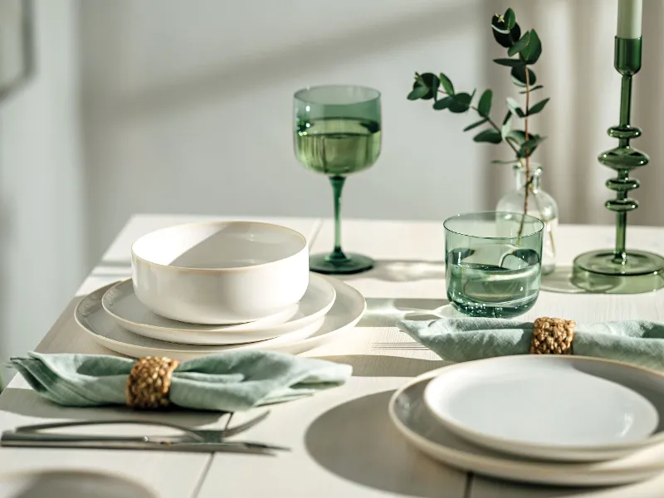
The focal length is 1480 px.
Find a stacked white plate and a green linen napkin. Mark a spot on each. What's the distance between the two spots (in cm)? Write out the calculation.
Stacked white plate: pixel (219, 294), depth ≈ 126.0 cm
Green linen napkin: pixel (187, 378), depth ≈ 120.0 cm
Difference in the image plane ≈ 6.9 cm
Depth difference = 126.0 - 120.0 = 6.0 cm
Distance = sqrt(difference in the image plane^2 + depth difference^2) = sqrt(6.9^2 + 6.0^2) = 9.1 cm
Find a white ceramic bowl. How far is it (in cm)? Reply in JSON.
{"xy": [219, 271], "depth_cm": 125.4}
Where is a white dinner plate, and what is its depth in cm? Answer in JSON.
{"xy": [181, 352], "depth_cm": 126.4}
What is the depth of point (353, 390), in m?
1.23
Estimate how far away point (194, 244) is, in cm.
140.8
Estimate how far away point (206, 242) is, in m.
1.41
